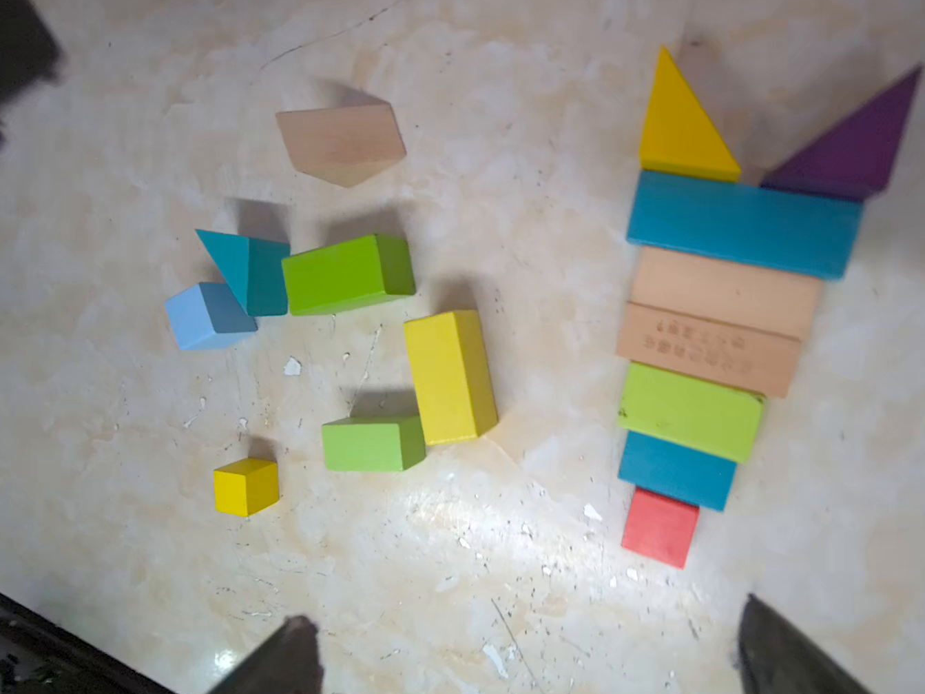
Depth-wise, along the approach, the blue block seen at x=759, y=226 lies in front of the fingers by 13.8 cm.
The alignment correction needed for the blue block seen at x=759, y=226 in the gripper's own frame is 9.4 cm to the right and 5.3 cm up.
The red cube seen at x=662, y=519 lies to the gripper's right.
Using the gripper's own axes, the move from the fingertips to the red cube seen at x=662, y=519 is 6.1 cm to the right, 6.7 cm down and 10.6 cm forward.
